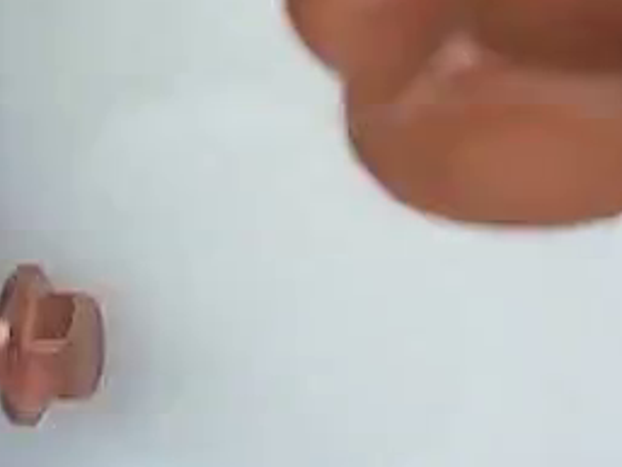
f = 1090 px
> Please give distance of pixel (x=136, y=269) from pixel (x=211, y=398).
[a] 20mm
[b] 85mm
[c] 42mm
[c]
> Q: distance between pixel (x=298, y=175) and pixel (x=366, y=318)?
[a] 91mm
[b] 45mm
[b]
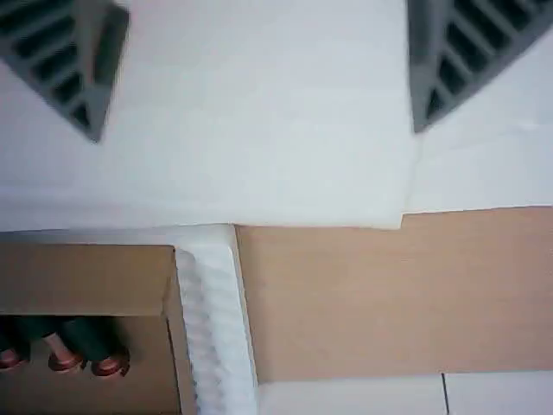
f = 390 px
> Please give distance of pixel (x=540, y=386) from pixel (x=539, y=387). No need to be exact.
1mm
> Q: distance between pixel (x=455, y=399) and pixel (x=330, y=389)?
[a] 118mm
[b] 82mm
[c] 56mm
[b]
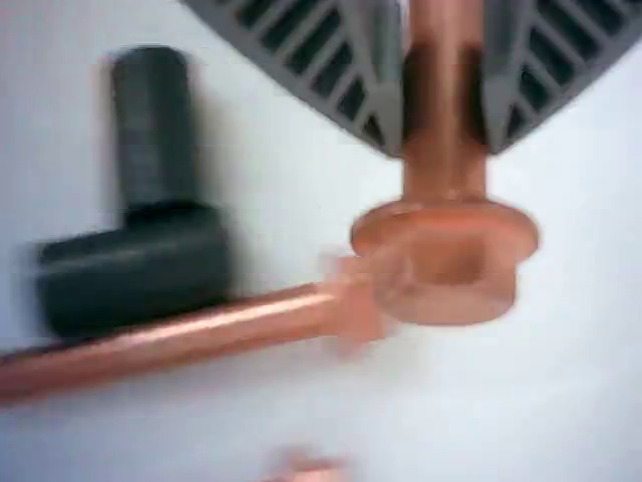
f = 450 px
> Please give distance of pixel (x=288, y=223) from pixel (x=261, y=143).
[a] 37mm
[b] 14mm
[c] 23mm
[a]
> Q: distance between pixel (x=561, y=282) and pixel (x=333, y=160)?
[a] 62mm
[b] 118mm
[b]
